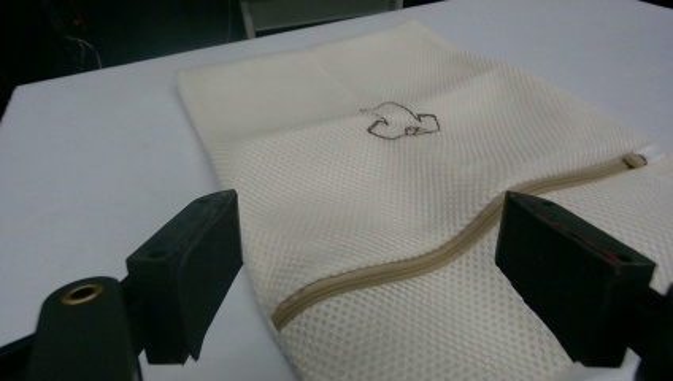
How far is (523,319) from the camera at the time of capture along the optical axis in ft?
0.554

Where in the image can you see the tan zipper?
(429, 254)

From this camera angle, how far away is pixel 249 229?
221mm
